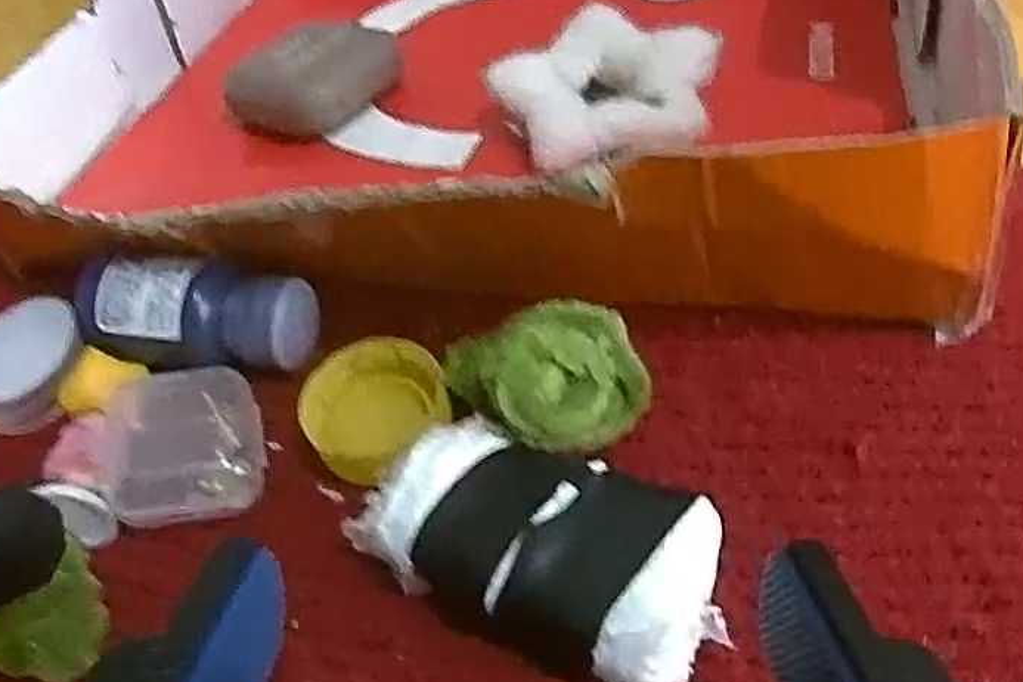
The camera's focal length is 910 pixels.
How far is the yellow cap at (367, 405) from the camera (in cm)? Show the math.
Real span ≈ 3.1 cm
Opposite edges: (316, 448), (430, 354)
Apparent span = √((430 − 316)² + (448 − 354)²) = 148 px
Distance = focal length × real span / apparent span = 910 × 3.1 / 148 = 19.1 cm
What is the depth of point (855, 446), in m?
0.166
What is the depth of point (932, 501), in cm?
15.4
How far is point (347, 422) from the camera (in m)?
0.186
